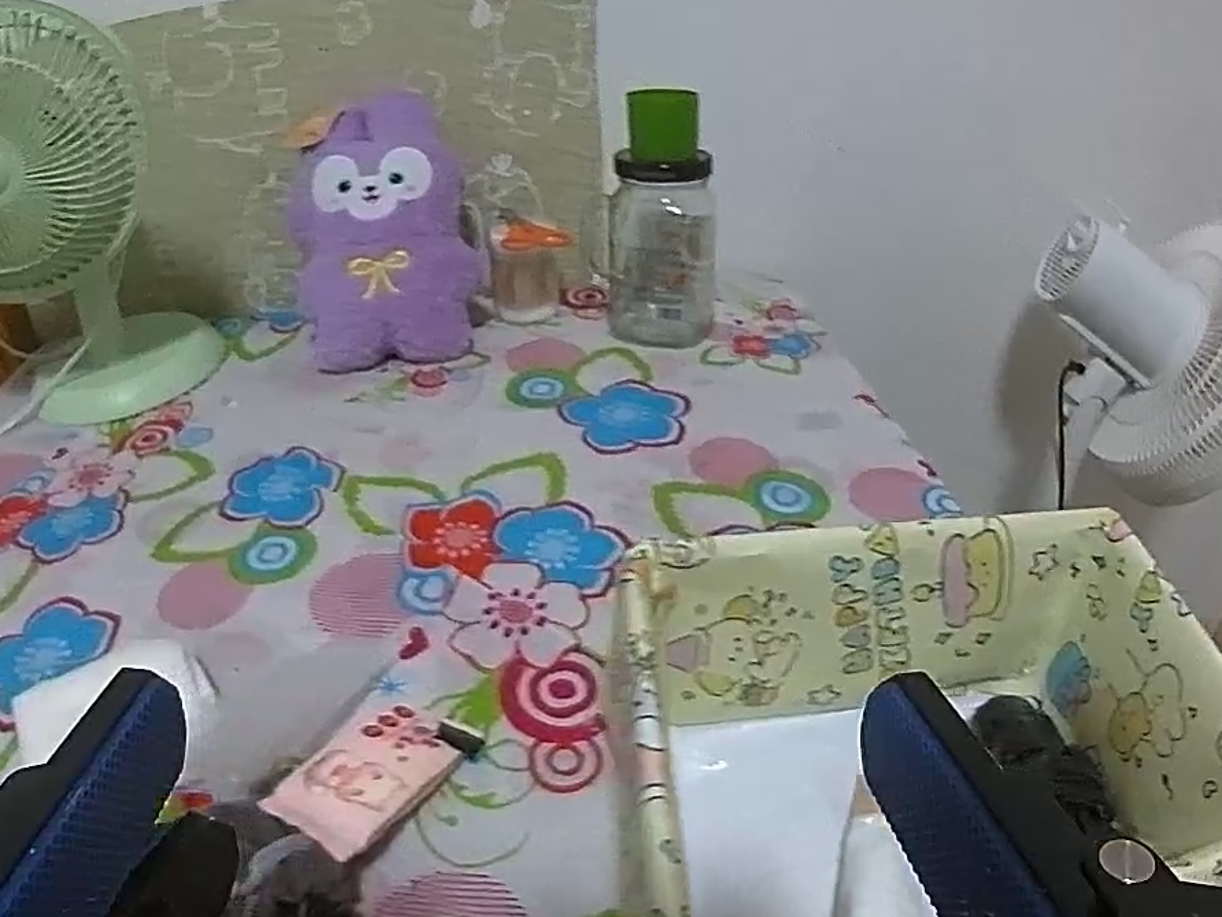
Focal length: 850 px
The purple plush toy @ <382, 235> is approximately 0.13 m in width.
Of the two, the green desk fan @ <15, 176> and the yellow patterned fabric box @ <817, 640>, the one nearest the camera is the yellow patterned fabric box.
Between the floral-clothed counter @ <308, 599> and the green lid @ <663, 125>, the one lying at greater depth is the green lid.
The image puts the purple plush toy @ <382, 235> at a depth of 0.60 m.
